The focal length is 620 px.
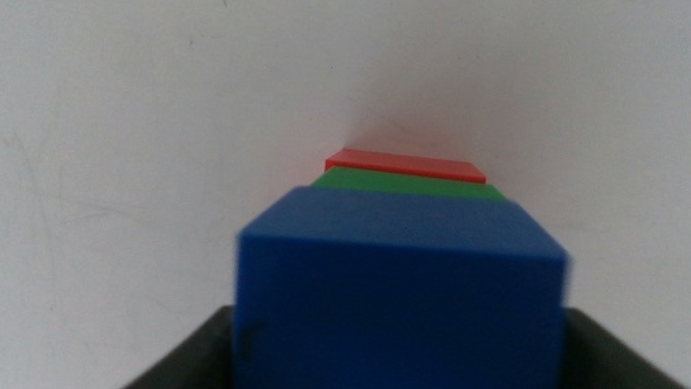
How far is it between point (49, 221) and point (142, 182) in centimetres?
4.0

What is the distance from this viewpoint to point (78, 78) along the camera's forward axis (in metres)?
0.236

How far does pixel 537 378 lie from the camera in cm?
9.6

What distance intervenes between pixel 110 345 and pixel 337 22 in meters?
0.153

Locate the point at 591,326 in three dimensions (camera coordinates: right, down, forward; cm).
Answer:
(4.3, 2.3, 10.8)

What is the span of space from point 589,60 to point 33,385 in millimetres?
248

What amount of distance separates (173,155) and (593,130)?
0.159 meters

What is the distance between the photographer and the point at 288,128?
0.770ft

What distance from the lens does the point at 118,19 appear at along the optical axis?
233 millimetres

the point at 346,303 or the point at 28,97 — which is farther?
the point at 28,97

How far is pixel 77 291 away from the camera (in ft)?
0.800

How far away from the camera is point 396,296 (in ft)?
0.311

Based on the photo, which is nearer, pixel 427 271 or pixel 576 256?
pixel 427 271

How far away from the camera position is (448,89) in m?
0.231

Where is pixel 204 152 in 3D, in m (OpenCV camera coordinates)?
(-0.054, -0.016, 0.237)

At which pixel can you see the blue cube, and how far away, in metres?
(402,311), 0.095 metres

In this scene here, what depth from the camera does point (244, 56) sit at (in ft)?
0.764

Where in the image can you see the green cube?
(402, 185)
